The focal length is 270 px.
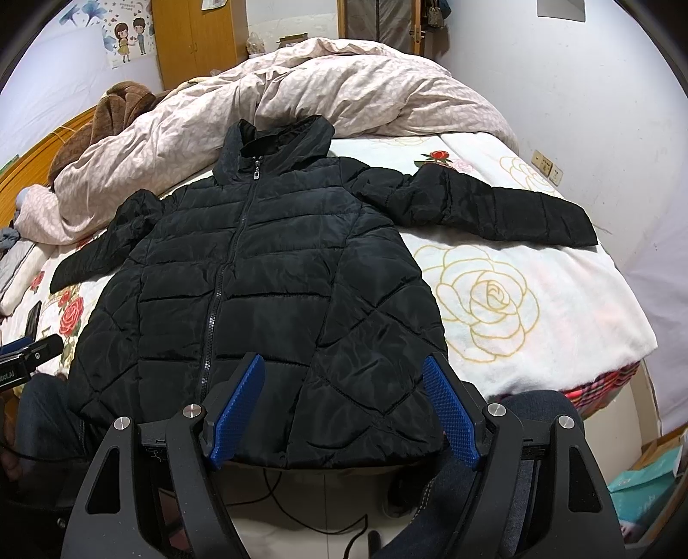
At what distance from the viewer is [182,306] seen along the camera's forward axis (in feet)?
0.936

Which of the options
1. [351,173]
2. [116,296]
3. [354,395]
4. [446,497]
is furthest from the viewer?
[351,173]

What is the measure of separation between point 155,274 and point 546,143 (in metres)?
1.634

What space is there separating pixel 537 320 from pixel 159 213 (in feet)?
2.129

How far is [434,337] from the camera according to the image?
248mm

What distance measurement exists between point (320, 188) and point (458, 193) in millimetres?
233

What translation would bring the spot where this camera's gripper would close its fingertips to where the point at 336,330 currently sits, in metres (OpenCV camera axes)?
(-0.007, 0.008, 0.145)

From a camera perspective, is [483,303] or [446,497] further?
[483,303]

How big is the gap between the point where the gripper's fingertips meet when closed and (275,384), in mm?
137

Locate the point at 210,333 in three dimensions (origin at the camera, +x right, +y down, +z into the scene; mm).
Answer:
(-147, 50, 266)

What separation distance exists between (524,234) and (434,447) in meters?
0.337

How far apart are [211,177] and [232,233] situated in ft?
0.799

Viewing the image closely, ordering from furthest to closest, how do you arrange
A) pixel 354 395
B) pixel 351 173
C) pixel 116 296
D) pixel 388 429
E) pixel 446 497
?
pixel 351 173
pixel 116 296
pixel 354 395
pixel 388 429
pixel 446 497

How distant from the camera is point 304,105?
583 mm

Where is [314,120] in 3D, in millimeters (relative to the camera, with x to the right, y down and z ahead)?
(-66, -392, 526)

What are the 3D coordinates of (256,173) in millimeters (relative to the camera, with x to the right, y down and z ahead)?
(-175, -234, 485)

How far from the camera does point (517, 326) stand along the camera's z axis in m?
0.272

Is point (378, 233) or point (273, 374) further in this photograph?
point (378, 233)

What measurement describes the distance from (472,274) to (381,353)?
17.7 cm

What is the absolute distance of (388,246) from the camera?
1.078 feet

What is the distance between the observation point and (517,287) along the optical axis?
304 mm

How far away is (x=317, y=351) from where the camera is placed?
259 mm

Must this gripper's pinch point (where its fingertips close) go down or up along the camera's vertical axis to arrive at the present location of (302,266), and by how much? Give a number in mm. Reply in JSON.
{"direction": "up", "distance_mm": 62}

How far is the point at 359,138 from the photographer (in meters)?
0.664

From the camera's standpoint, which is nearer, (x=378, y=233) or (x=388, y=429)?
(x=388, y=429)

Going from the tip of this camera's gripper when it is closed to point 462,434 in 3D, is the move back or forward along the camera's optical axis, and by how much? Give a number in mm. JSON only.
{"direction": "back", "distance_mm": 60}

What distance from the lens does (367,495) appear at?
458 mm
